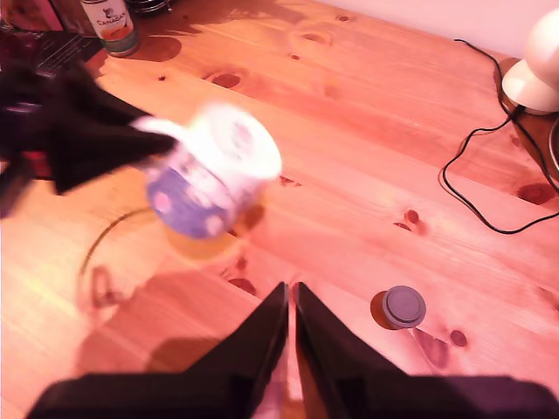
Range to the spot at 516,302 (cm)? Around 37.5 cm.
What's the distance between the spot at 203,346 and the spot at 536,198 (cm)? Around 37.8 cm.
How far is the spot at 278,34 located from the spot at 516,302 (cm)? Around 47.1 cm.
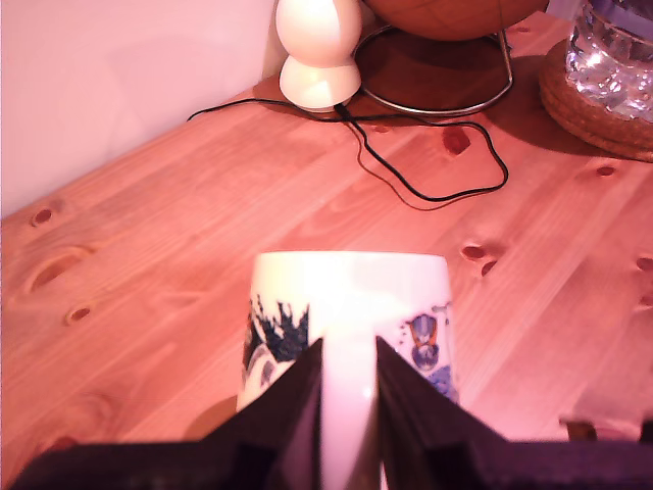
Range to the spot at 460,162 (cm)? Around 42.5 cm.
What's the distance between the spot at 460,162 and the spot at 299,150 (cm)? Around 15.0 cm.
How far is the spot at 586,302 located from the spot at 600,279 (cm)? Around 2.7 cm.
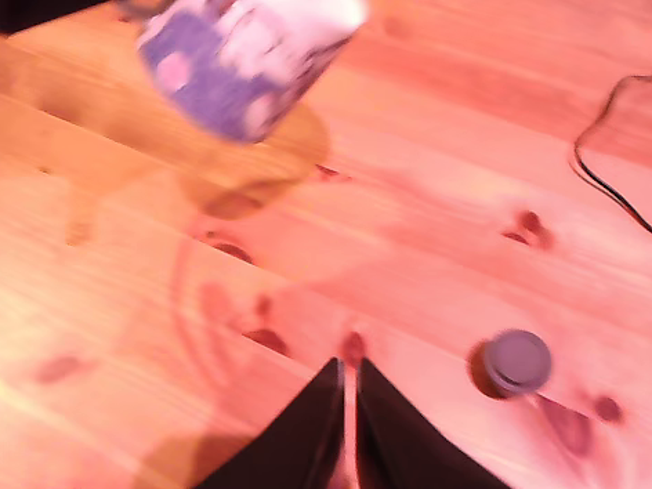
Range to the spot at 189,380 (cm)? Around 39.1 cm.
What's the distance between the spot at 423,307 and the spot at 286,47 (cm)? Around 19.4 cm.
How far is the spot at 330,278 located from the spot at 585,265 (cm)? Around 16.5 cm.
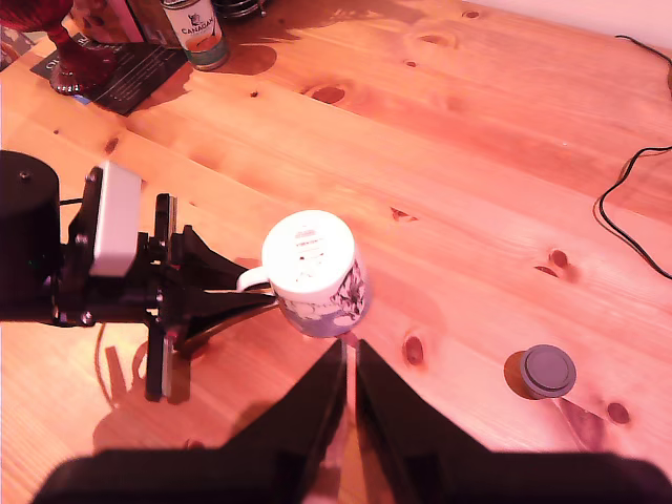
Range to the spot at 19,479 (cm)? Around 37.6 cm.
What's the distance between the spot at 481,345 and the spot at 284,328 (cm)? Around 16.4 cm.
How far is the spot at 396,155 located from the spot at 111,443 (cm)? Around 36.5 cm.
